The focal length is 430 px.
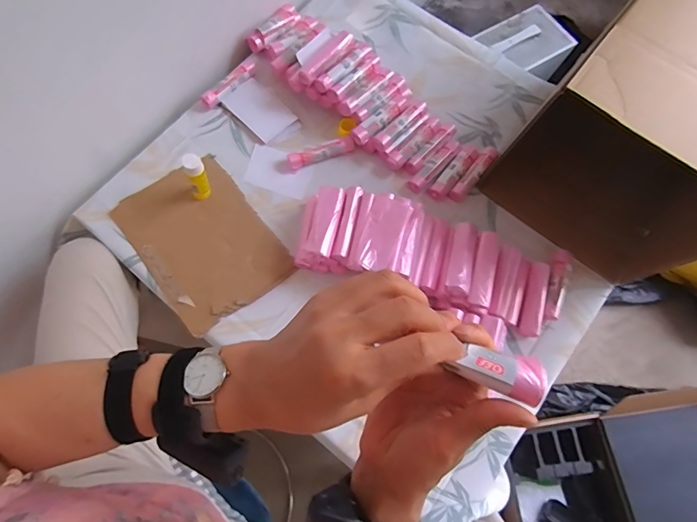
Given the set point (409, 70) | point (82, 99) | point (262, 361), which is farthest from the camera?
point (409, 70)

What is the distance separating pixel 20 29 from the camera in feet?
1.36

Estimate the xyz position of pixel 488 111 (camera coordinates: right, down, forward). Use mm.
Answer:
(271, -293, 869)

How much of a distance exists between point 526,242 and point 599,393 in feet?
2.18

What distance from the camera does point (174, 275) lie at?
66.1cm

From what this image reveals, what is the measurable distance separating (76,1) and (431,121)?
1.882ft

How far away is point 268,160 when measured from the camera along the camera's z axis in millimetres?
754

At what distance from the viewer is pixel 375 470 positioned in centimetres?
33.4

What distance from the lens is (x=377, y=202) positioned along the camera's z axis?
66.1 centimetres

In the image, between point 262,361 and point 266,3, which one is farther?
point 266,3

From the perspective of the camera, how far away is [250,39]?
774 millimetres

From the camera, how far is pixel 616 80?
0.58m

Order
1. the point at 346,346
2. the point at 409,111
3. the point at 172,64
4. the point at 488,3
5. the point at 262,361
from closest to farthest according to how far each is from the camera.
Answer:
the point at 346,346 → the point at 262,361 → the point at 172,64 → the point at 409,111 → the point at 488,3

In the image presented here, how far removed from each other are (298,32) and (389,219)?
1.420ft

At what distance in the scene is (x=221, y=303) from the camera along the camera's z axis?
0.66m

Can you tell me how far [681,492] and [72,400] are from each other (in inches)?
50.01

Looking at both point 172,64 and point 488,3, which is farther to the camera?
point 488,3

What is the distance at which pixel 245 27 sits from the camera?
0.79 m

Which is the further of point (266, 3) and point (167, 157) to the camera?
point (266, 3)

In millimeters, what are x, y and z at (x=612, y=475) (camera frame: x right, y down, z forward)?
(632, 519, 1104)

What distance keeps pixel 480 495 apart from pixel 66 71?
0.81 m

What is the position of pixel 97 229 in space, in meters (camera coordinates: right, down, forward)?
(-0.419, -0.053, 0.668)

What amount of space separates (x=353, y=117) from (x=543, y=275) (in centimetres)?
41.7
